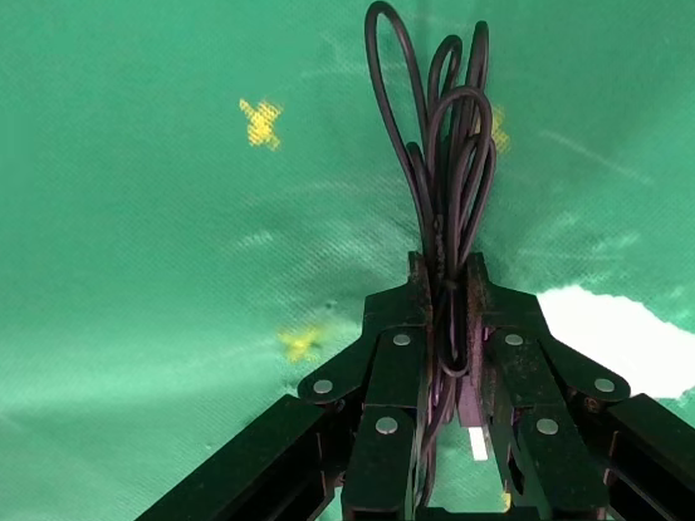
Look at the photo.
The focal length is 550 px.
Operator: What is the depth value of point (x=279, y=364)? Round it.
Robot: 18cm.
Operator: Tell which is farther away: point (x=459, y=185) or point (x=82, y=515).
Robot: Point (x=82, y=515).
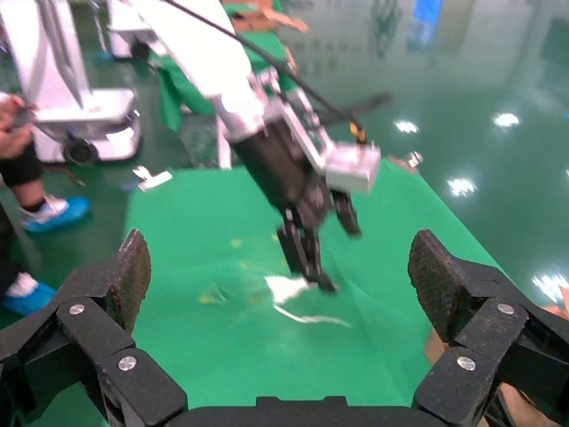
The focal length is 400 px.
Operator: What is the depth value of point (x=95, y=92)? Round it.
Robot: 268cm.
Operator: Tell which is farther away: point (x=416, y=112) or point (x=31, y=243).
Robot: Point (x=416, y=112).
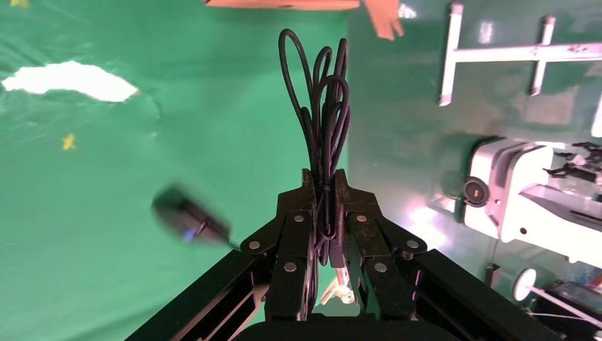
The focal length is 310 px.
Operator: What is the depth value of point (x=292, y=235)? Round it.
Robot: 10cm.
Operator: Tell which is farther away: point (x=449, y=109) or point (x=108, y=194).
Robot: Point (x=449, y=109).
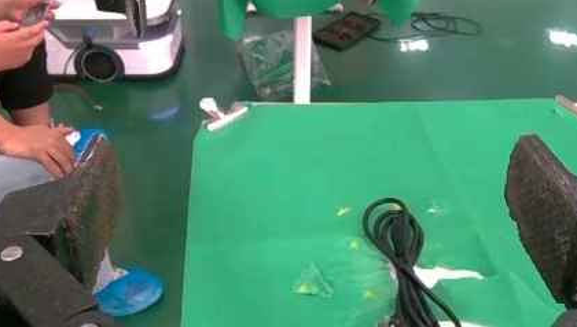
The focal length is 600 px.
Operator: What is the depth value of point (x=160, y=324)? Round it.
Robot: 171cm.
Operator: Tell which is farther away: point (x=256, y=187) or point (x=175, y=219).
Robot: Point (x=175, y=219).
